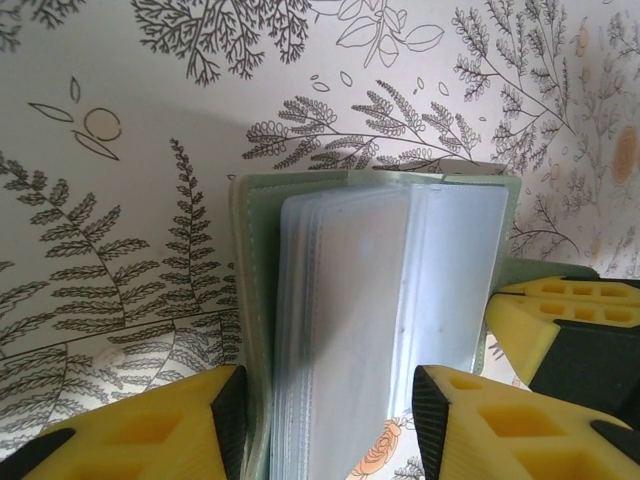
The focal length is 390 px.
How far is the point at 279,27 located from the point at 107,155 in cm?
5.8

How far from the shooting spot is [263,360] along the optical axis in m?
0.098

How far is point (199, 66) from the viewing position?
0.098m

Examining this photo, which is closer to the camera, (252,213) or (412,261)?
(252,213)

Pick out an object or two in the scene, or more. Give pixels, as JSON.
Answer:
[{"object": "clear sleeves", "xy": [350, 320]}]

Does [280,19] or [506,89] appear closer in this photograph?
[280,19]

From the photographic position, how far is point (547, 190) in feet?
0.703

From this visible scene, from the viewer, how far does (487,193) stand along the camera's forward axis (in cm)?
16.5

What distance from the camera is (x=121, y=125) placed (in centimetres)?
9.1

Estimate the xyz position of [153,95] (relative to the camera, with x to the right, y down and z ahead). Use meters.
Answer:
(-0.041, -0.035, 0.093)

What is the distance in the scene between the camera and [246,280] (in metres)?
0.093

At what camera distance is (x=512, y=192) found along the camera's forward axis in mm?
188

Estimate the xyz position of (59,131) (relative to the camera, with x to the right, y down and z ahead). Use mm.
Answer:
(-58, -24, 84)

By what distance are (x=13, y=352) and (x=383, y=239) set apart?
99 millimetres

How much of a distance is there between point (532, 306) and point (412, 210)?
0.086 meters

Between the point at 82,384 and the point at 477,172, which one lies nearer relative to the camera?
the point at 82,384

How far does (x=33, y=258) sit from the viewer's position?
86mm

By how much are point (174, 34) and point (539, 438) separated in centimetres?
11.2
